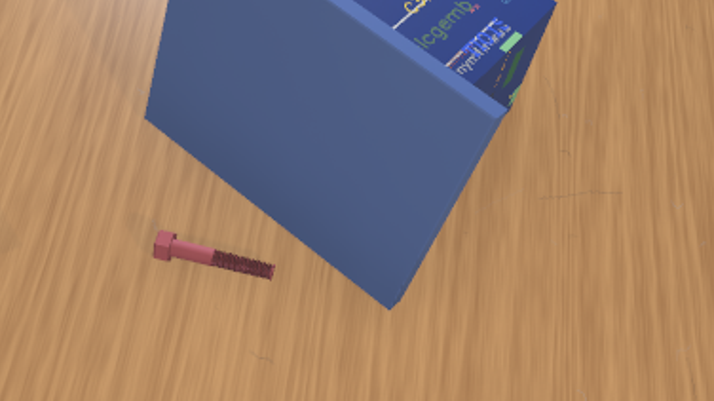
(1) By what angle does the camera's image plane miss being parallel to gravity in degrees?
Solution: about 56°
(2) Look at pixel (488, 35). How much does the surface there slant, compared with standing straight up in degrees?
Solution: about 90°
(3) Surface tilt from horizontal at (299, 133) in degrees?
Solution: about 71°
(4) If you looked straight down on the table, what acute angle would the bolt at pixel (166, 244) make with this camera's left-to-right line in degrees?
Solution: about 12°
